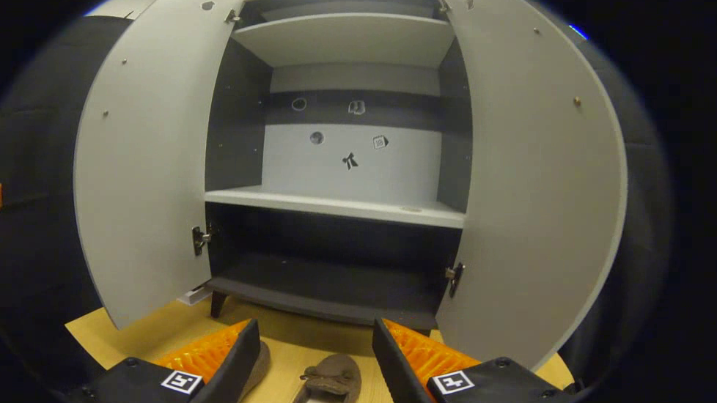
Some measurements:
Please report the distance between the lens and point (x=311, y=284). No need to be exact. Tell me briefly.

I'd estimate 0.45 m.

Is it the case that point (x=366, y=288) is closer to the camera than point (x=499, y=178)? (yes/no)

no

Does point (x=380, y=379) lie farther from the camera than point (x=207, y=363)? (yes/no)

yes

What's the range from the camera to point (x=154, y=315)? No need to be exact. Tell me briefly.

It's 0.32 m away.

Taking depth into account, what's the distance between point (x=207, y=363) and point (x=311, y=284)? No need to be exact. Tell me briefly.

My estimate is 0.40 m.

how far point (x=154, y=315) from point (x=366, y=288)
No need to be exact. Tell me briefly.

About 0.50 m, straight-line.

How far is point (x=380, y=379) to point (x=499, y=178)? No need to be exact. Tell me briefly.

About 0.40 m.

